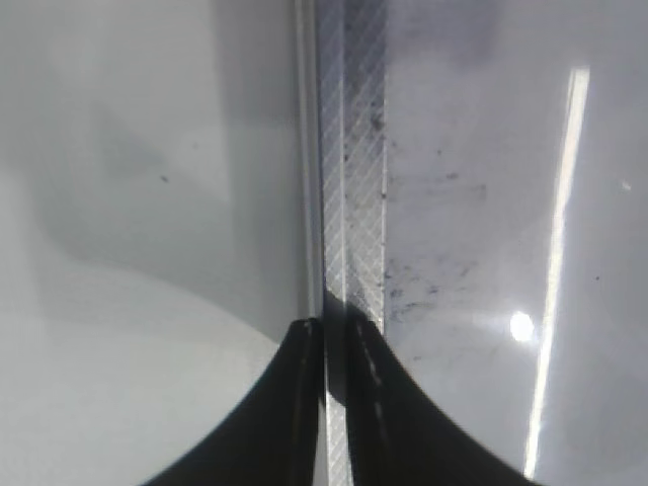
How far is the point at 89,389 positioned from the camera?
11.7 cm

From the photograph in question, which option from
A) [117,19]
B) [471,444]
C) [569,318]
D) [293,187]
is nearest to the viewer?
[471,444]

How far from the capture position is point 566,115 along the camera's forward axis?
0.118 m

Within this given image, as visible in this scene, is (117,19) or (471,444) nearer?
(471,444)

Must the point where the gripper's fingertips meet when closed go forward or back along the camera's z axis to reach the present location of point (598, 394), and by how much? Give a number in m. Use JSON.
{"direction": "forward", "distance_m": 0.033}

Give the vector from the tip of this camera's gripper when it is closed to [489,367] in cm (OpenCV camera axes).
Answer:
(4.3, 0.7, 1.8)

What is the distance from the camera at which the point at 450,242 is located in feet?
0.396

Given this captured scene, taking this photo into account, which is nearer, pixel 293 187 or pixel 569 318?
pixel 293 187

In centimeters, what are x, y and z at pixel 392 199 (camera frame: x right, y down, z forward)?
(1.5, -0.6, 11.3)

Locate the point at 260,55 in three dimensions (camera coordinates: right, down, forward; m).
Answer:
(-0.013, -0.035, 0.102)

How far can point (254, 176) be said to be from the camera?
11.0 centimetres

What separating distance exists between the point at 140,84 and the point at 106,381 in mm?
68

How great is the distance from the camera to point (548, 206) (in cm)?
12.5

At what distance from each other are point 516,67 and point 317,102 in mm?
46

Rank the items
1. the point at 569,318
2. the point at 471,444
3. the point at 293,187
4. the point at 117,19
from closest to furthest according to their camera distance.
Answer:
1. the point at 471,444
2. the point at 117,19
3. the point at 293,187
4. the point at 569,318

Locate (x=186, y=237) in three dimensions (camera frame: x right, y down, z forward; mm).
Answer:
(-30, 2, 111)

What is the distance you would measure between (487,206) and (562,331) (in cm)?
4.8

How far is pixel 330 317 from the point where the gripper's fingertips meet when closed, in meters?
0.012

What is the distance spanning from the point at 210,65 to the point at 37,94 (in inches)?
1.26

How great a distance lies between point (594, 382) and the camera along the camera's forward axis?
15.1 centimetres

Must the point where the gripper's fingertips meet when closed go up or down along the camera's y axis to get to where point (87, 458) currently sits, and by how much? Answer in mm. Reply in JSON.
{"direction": "down", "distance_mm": 25}

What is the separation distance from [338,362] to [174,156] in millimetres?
60

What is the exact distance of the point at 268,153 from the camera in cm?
10.9

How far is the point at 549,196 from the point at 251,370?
8.6cm

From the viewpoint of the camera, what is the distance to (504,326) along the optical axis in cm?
13.4

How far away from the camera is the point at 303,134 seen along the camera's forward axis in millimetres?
108

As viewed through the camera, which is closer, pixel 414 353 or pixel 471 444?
pixel 471 444
